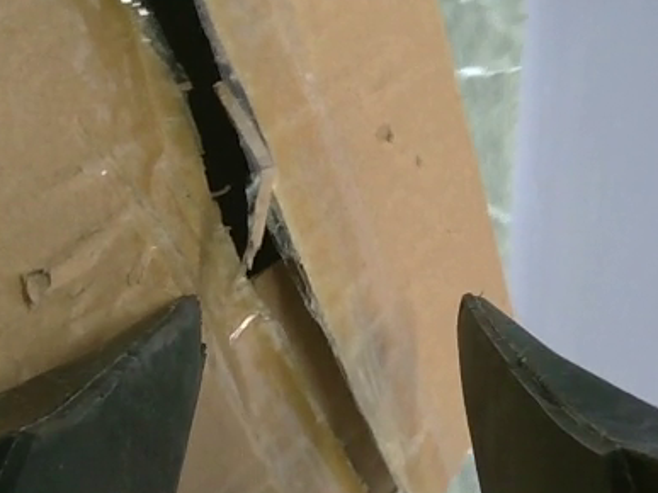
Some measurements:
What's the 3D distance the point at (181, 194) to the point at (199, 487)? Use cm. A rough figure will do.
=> 6cm
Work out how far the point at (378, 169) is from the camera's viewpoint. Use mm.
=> 154mm
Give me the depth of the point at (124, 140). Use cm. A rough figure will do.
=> 13cm
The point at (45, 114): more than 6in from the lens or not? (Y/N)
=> N
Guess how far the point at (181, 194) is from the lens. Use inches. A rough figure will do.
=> 5in
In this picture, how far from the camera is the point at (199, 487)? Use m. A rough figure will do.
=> 0.15m
